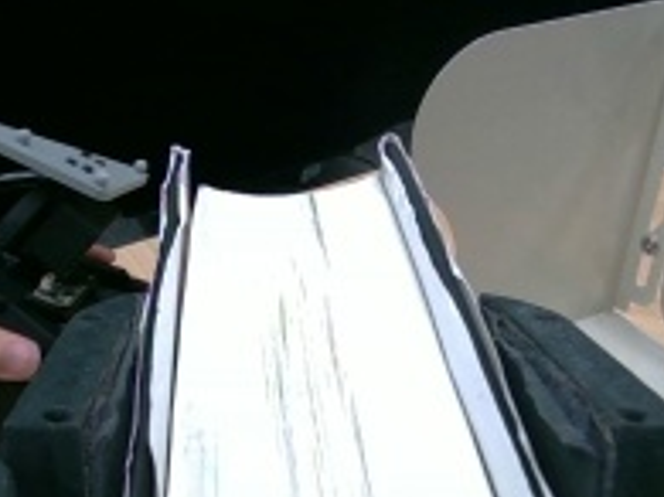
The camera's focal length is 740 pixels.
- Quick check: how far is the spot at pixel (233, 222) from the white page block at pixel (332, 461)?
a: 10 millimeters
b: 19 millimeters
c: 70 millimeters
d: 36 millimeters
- c
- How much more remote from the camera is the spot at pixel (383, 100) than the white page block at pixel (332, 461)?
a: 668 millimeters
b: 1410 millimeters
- b
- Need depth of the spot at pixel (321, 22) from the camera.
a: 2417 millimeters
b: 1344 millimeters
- b
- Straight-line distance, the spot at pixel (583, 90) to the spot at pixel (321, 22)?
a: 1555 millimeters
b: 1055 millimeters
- b
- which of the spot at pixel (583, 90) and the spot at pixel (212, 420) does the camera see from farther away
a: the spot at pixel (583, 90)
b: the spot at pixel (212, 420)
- a
